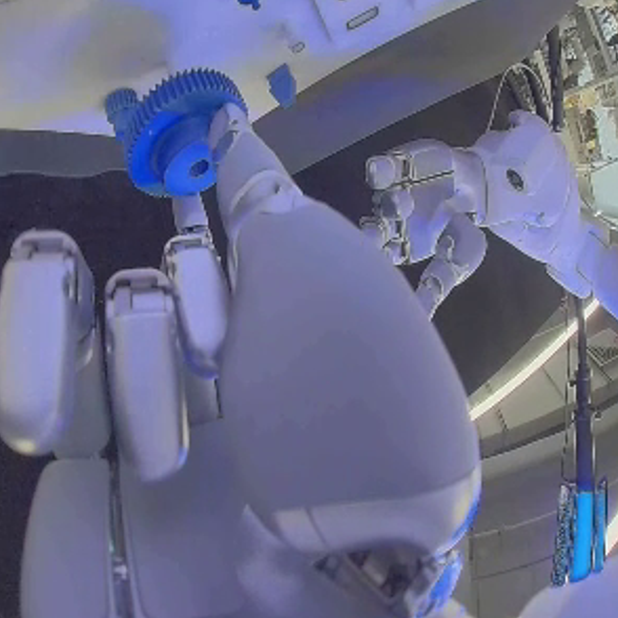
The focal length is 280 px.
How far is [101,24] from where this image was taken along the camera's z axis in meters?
0.076

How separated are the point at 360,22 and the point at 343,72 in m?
0.094

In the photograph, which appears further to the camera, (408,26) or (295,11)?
(408,26)

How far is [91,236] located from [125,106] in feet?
1.873

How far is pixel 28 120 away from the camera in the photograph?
9.6 centimetres

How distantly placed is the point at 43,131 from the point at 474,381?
160.9 centimetres

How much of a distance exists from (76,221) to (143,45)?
0.592 meters

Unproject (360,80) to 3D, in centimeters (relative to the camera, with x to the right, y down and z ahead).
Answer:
(6.7, -21.0, 28.5)

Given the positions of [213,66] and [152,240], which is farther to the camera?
[152,240]

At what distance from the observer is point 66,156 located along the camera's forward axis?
0.157 m

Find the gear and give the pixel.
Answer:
[181,133]

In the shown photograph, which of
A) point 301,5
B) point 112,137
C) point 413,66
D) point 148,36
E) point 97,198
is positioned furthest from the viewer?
point 97,198

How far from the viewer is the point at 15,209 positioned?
0.365m

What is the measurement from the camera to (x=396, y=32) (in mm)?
196

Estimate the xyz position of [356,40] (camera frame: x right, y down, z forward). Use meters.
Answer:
(0.044, -0.167, 0.182)

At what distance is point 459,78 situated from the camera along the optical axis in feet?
1.337

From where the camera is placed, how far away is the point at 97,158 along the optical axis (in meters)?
0.189

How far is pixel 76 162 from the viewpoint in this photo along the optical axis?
0.572 feet
